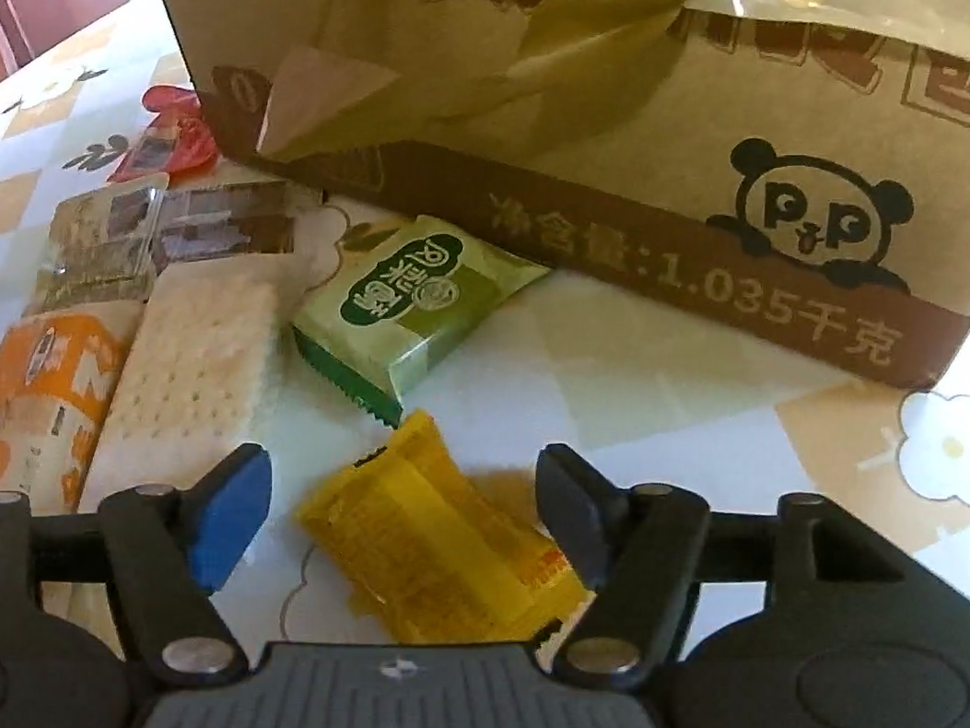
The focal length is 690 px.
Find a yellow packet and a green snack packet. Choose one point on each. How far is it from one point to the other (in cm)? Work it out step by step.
Yellow packet: at (484, 568), depth: about 12.6 cm
Green snack packet: at (391, 314), depth: about 19.4 cm
Offset across the image: about 5.1 cm
Depth offset = 19.4 - 12.6 = 6.8 cm
Total distance = sqrt(offset across the image^2 + depth offset^2) = sqrt(5.1^2 + 6.8^2) = 8.5 cm
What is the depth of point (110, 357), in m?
0.20
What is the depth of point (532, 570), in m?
0.12
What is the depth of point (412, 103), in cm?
13.8
